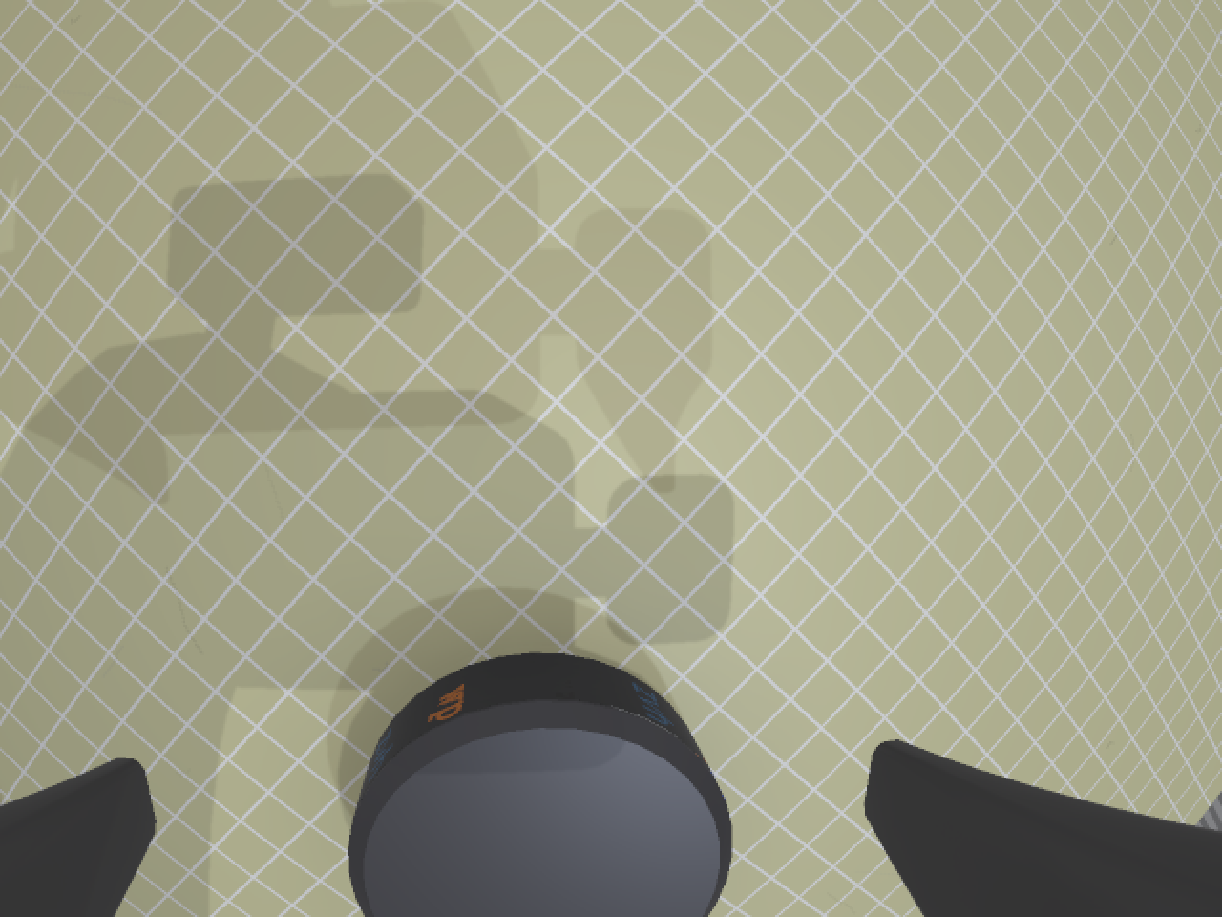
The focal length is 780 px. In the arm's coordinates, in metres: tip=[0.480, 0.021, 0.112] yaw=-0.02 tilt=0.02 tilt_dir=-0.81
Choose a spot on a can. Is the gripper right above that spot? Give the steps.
Can: at (539, 799)
Going straight down, the gripper lands at: (501, 631)
Gap right in the picture ≈ 0.006 m
Gap up in the picture ≈ -0.025 m
Picture right, in the arm's axes = (cos(yaw), sin(yaw)) = (cos(-0.02), sin(-0.02)) = (1.000, -0.020)
Picture up, in the arm's axes = (-sin(yaw), cos(yaw)) = (0.020, 1.000)
Move = gap right × picture right + gap up × picture up = 0.006 × (1.000, -0.020) + (-0.025) × (0.020, 1.000) = (0.005, -0.025) m
New position = tip + move = (0.480, 0.021) + (0.005, -0.025) = (0.485, -0.004) m
Distance to move = √(0.005² + (-0.025)²) = 0.025 m
Lined up (within 0.02 m)? 0.025 ≥ 0.02, so no
